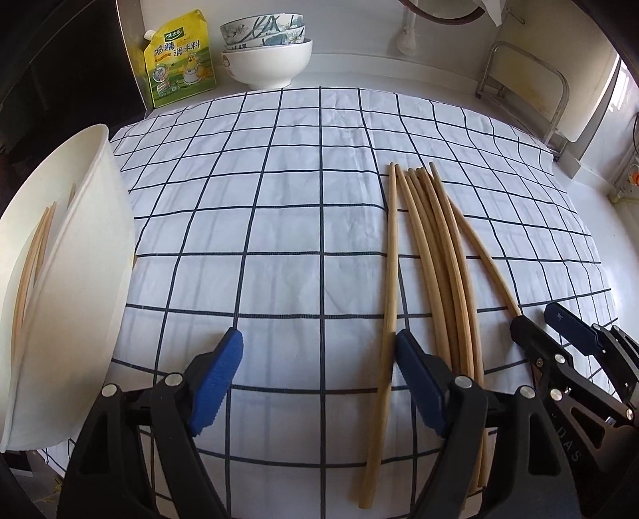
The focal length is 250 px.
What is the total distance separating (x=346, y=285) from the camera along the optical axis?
0.133 metres

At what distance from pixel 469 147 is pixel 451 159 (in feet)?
0.183

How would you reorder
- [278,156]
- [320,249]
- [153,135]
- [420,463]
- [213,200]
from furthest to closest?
[153,135]
[278,156]
[213,200]
[320,249]
[420,463]

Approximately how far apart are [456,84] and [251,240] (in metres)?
0.527

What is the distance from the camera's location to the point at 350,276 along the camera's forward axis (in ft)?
0.446

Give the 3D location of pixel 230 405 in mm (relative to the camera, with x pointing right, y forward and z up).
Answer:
(-43, 101, -68)

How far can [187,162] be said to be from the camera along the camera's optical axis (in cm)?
19.4

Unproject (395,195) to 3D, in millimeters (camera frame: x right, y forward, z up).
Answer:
(56, 167, 53)

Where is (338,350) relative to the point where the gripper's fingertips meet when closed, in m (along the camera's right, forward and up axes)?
(0.010, -0.015, -0.006)

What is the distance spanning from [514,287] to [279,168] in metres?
0.202

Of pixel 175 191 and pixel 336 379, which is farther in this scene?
pixel 175 191

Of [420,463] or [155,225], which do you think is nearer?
[420,463]

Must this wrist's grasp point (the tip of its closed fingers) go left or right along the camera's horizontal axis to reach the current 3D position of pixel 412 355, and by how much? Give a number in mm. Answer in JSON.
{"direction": "right", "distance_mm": 39}

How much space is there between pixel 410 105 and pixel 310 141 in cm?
14.5

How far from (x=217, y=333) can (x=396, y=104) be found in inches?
11.63

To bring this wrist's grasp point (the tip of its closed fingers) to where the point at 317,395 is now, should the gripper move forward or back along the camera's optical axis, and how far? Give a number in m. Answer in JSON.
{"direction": "back", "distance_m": 0.026}

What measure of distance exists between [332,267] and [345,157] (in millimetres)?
107

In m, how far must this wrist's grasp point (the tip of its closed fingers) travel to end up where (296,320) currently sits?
0.015

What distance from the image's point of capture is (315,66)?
326 mm

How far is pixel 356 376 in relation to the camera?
10.9 centimetres

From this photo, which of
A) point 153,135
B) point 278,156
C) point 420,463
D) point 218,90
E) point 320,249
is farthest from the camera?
point 218,90

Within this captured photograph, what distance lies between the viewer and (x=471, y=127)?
9.10 inches

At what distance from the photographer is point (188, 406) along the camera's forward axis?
2.48 inches

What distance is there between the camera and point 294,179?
176 mm

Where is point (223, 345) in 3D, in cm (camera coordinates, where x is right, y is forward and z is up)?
(-4.1, 9.5, -3.3)

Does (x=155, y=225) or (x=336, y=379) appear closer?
(x=336, y=379)

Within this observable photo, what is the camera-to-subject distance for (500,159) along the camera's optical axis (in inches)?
8.46
